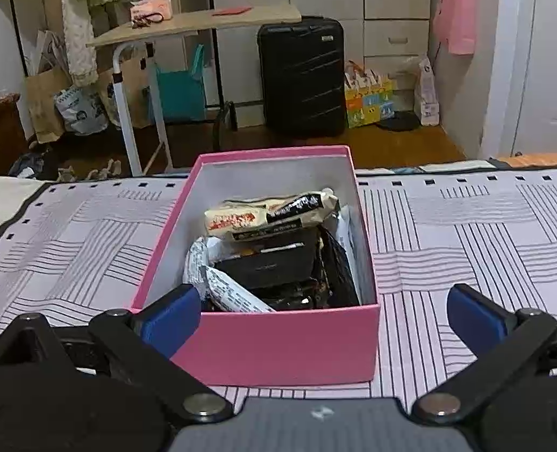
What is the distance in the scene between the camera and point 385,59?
1.79 metres

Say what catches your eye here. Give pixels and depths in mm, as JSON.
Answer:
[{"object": "small rolling table", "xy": [197, 24], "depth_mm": 947}, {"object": "white wrapper", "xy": [234, 293], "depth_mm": 346}, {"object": "black suitcase", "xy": [302, 75], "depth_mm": 1610}, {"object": "cream packet", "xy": [269, 215], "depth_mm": 436}, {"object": "pink box", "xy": [283, 346], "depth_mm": 321}]

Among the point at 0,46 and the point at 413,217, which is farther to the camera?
the point at 0,46

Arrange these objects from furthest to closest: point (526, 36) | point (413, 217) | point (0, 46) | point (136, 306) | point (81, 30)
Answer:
point (0, 46) → point (81, 30) → point (526, 36) → point (413, 217) → point (136, 306)

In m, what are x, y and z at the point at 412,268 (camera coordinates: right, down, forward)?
(0.162, 0.053, 0.470)

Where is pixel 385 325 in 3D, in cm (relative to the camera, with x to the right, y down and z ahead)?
(11.2, 10.7, 40.8)

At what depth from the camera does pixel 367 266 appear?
0.36 m

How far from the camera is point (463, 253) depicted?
474 mm

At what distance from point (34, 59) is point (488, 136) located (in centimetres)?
208.6

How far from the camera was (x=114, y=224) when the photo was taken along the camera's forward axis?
0.60m

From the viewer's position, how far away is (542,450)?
0.04 m

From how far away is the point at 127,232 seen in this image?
0.58m

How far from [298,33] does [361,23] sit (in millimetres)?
409

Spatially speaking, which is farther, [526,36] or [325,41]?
[325,41]

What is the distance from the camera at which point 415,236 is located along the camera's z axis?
0.52 m

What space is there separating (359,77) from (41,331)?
1916 millimetres

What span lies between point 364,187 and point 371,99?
4.379 ft

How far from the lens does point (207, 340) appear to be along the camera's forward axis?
32.4 centimetres
